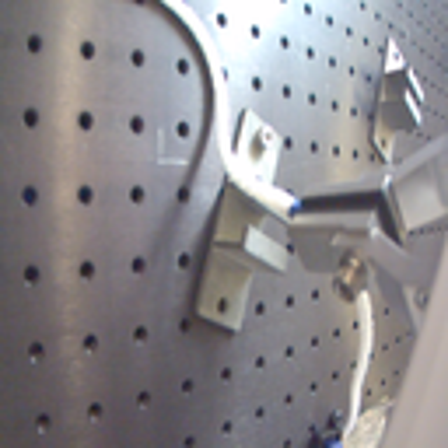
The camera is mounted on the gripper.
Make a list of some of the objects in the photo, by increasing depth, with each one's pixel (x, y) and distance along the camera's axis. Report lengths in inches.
metal bracket: [239, 246]; 6.7 in
metal bracket: [400, 96]; 10.6 in

